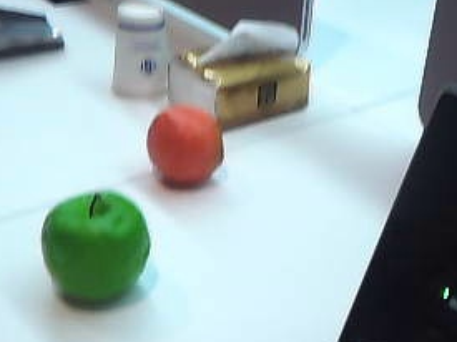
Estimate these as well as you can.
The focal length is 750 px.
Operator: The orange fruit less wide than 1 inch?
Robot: no
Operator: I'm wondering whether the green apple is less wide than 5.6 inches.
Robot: yes
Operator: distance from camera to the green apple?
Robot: 21.2 inches
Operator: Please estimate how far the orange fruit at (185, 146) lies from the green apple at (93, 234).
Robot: 7.0 inches
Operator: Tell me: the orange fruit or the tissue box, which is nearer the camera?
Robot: the orange fruit
